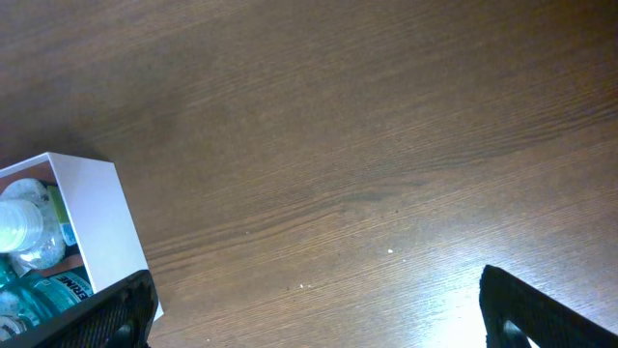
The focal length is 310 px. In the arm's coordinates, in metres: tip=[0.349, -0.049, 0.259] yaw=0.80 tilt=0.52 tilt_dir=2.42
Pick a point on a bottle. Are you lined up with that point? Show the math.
Bottle: at (33, 243)
Going straight down, the gripper lands at: (314, 225)
Offset right in the picture ≈ -0.232 m
Offset up in the picture ≈ -0.009 m
Picture right, in the arm's axes = (cos(yaw), sin(yaw)) = (cos(0.80), sin(0.80)) = (0.697, 0.717)
Picture up, in the arm's axes = (-sin(yaw), cos(yaw)) = (-0.717, 0.697)
Move = offset right × picture right + offset up × picture up = -0.232 × (0.697, 0.717) + (-0.009) × (-0.717, 0.697) = (-0.155, -0.173) m
Goal = tip + move = (0.349, -0.049) + (-0.155, -0.173) = (0.194, -0.222) m
Distance to move = √((-0.155)² + (-0.173)²) = 0.232 m
Lined up (within 0.02 m)? 0.232 ≥ 0.02, so no
